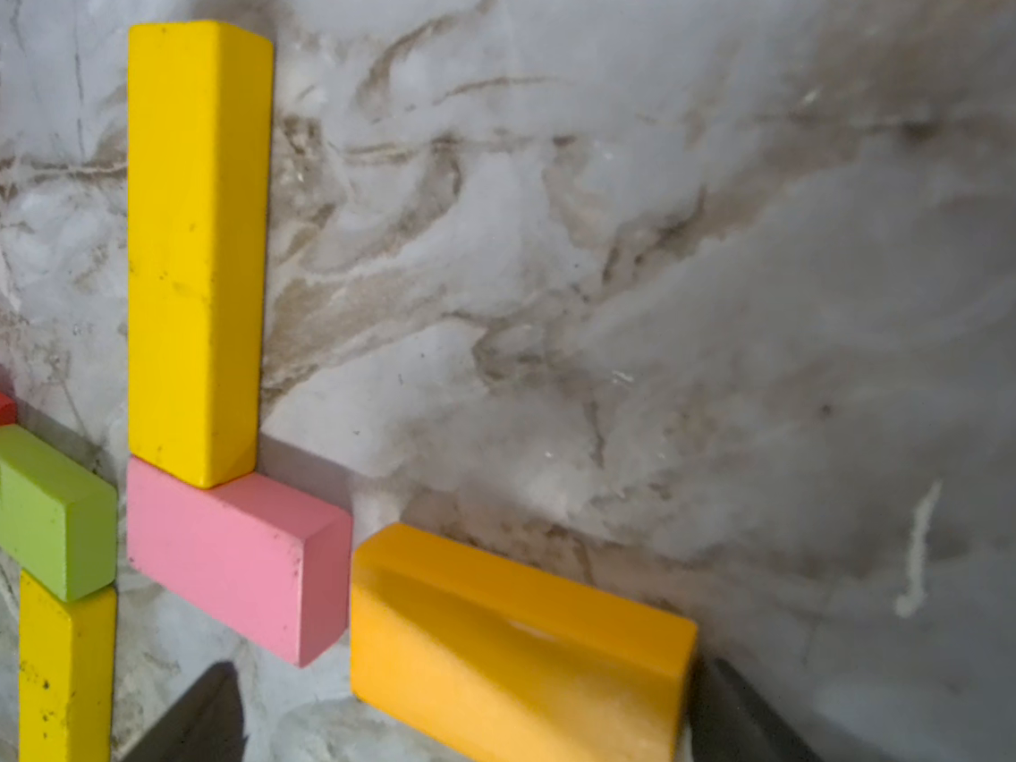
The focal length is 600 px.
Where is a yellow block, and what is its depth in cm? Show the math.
Location: (538, 673)
Endpoints: (350, 629), (677, 739)
Apparent span = sqrt((677 - 350)^2 + (739 - 629)^2) = 345 px
Physical span ≈ 5.8 cm
Distance from the camera = focal length * physical span / apparent span = 600 * 5.8 / 345 = 10.1 cm
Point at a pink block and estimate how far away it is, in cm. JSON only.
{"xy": [246, 546], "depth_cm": 12.7}
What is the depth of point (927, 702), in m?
0.082
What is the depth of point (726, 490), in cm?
9.2
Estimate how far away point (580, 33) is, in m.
0.094
